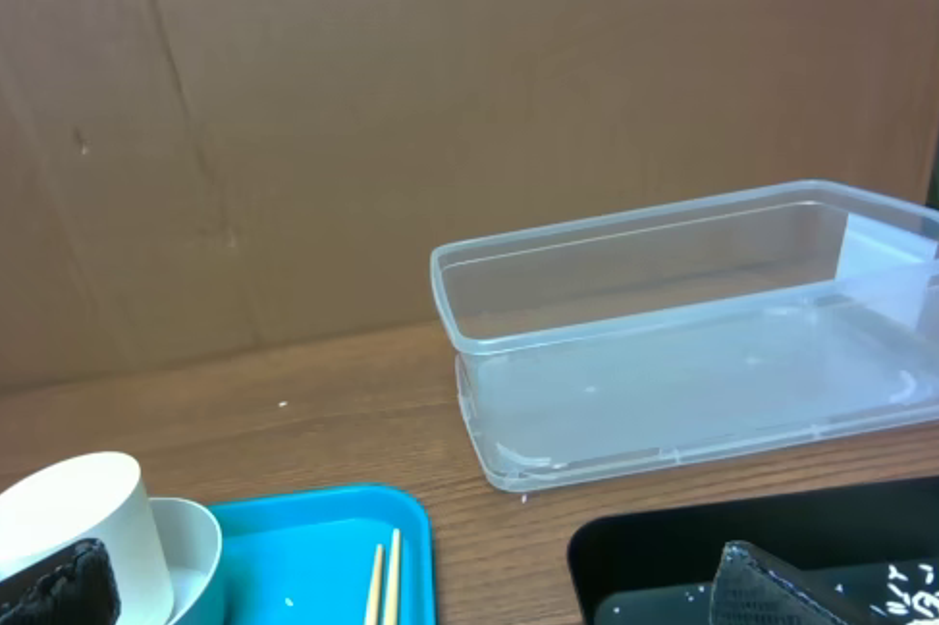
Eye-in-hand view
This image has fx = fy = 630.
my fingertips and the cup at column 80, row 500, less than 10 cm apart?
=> no
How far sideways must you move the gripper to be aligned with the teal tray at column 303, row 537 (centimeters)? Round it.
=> left 7 cm
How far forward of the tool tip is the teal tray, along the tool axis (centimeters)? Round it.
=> 22 cm
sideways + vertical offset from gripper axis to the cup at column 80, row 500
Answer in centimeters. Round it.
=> left 16 cm, down 12 cm
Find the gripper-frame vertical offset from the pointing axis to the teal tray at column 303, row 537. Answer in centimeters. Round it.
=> down 19 cm
